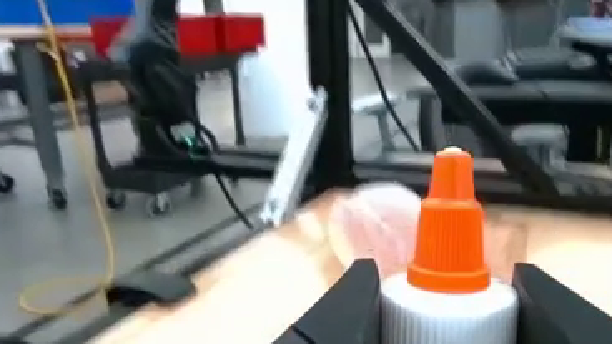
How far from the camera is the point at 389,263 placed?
0.335 m

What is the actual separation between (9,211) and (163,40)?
2901 mm

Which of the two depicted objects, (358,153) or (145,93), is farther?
(145,93)

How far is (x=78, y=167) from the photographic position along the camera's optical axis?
3.752 m

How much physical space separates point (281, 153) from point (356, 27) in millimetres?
194

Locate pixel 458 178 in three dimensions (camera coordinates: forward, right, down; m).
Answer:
(0.094, 0.027, 0.001)

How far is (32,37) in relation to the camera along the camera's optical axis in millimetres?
2993

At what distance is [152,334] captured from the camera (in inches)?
13.36

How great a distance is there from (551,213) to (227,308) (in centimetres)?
31.1

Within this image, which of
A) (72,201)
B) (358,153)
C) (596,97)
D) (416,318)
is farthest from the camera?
(72,201)

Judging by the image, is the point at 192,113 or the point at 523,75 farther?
the point at 523,75

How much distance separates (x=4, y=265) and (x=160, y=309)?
7.978 ft

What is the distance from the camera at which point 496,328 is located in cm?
8.4

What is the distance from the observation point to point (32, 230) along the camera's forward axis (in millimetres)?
2893

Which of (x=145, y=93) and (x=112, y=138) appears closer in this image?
(x=145, y=93)

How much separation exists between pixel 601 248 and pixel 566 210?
0.286ft

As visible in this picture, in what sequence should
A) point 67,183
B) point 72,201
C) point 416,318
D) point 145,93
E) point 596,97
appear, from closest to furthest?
1. point 416,318
2. point 145,93
3. point 596,97
4. point 72,201
5. point 67,183

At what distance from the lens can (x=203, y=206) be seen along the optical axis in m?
3.044

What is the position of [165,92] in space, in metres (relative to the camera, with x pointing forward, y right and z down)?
(0.693, -0.166, -0.096)

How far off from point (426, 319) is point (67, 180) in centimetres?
385.1

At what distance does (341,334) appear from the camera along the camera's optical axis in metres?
0.073

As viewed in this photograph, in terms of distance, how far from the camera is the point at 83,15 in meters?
2.950

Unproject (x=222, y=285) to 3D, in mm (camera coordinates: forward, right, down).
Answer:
(395, -58, 81)
